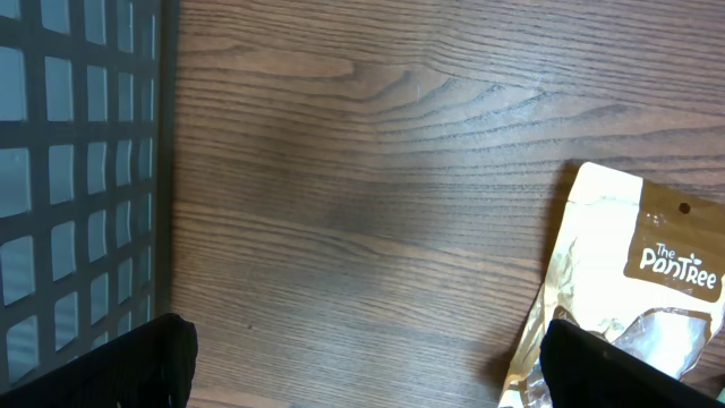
Q1. Which lies at a shorter distance from the camera: the spot at pixel x=26, y=86 or the spot at pixel x=421, y=193?
A1. the spot at pixel x=26, y=86

Q2. How far is the spot at pixel x=551, y=135 from where the picture was taken?
A2. 10.1 inches

Q3. Kindly provide the distance between the spot at pixel x=551, y=135 and the spot at pixel x=26, y=271.
A3. 11.9 inches

